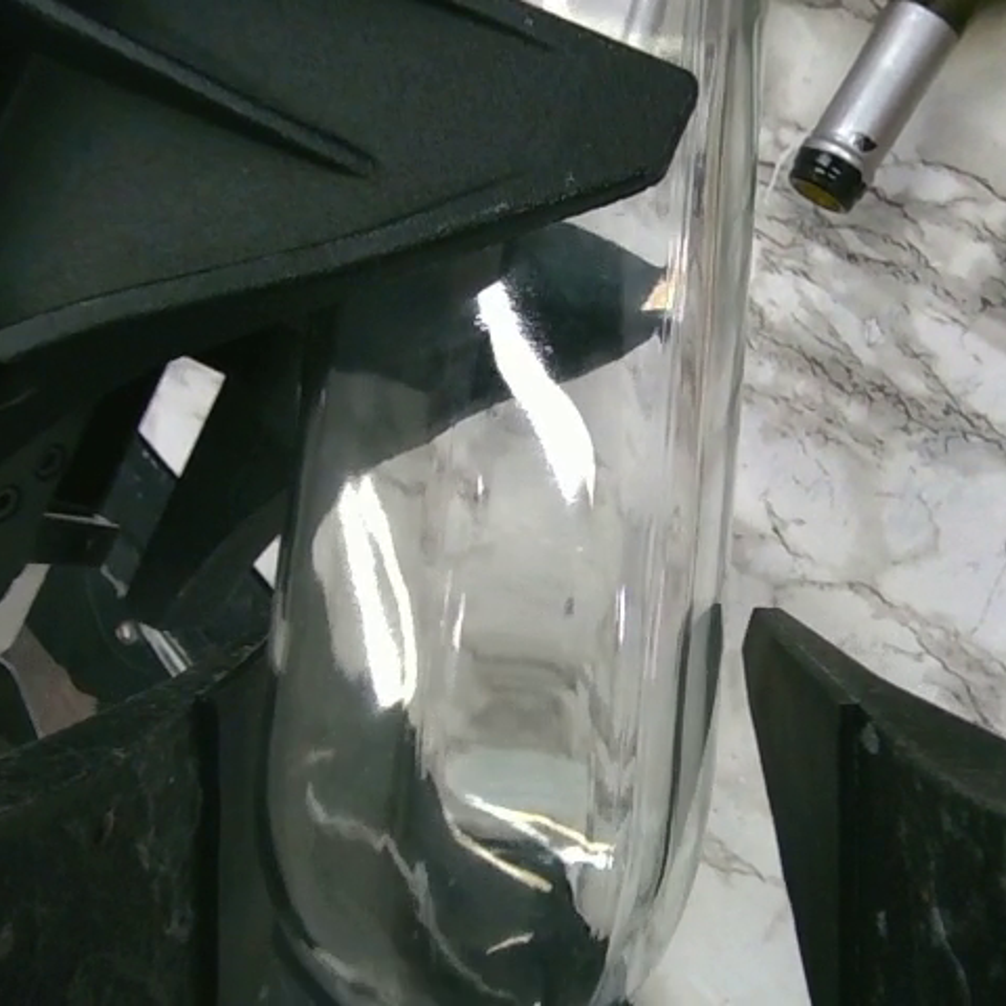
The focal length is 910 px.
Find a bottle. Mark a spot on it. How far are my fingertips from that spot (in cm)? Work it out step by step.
Where the fingertips would meet: at (538, 625), depth ≈ 14.9 cm
Bottle: at (822, 172), depth ≈ 32.5 cm
Ahead = object depth − fingertip depth = 32.5 − 14.9 = 17.6 cm
Right of the fingertips ≈ 9.6 cm
Down from the fingertips ≈ -14.0 cm
Distance = √(ahead² + right² + down²) = √(17.6² + 9.6² + (-14.0)²) = 24.5 cm
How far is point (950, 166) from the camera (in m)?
0.358
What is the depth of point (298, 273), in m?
0.100
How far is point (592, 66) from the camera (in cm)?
10.0
